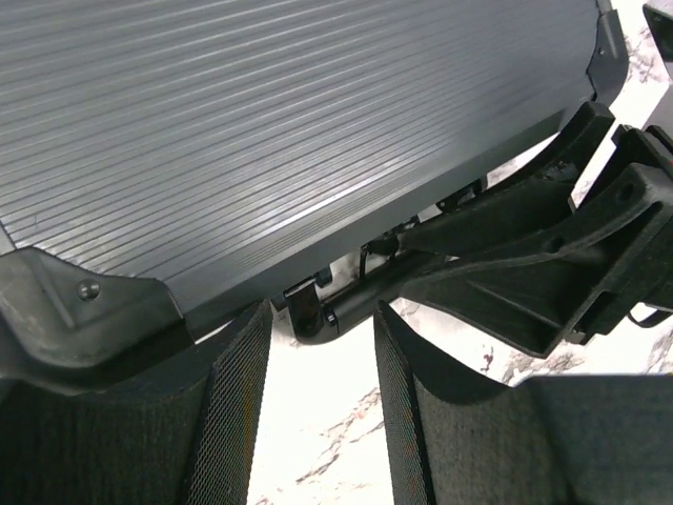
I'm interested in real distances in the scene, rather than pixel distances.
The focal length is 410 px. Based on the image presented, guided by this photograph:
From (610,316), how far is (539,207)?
0.221 ft

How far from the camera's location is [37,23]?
0.12m

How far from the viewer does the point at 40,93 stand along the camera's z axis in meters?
0.12

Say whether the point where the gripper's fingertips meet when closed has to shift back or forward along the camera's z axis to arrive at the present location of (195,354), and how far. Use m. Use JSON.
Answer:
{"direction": "back", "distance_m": 0.054}

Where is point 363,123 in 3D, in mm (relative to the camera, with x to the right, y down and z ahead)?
(9, -52, 158)

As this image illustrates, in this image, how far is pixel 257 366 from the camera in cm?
12.6

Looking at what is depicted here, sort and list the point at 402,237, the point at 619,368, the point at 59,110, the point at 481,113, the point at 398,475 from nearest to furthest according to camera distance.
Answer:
the point at 398,475
the point at 59,110
the point at 481,113
the point at 402,237
the point at 619,368

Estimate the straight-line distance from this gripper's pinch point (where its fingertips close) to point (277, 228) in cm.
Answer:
3.3

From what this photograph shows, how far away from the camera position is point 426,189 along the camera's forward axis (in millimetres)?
174

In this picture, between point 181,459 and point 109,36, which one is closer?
point 181,459

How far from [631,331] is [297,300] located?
368mm

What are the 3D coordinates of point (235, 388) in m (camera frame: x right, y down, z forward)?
(-0.026, 0.032, 0.100)

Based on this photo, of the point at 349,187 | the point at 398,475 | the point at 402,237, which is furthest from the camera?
the point at 402,237

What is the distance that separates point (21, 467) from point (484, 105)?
19.4 centimetres

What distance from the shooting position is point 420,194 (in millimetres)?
174

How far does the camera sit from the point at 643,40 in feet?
1.38

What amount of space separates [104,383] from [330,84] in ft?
0.41

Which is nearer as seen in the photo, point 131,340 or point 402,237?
point 131,340

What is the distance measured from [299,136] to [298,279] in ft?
0.17

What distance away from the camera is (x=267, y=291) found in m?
0.15

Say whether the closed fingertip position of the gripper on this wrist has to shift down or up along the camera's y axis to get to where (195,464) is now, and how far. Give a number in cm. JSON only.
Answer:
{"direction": "down", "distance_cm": 1.8}

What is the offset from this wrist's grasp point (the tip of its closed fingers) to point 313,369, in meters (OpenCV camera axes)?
(-0.009, 0.051, 0.108)

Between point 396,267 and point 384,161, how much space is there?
0.10 meters

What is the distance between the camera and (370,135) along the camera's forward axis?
159 millimetres

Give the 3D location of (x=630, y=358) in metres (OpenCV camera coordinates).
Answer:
(0.287, 0.099, 0.402)

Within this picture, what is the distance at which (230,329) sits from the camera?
11.4cm

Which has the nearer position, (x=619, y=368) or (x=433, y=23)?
(x=433, y=23)
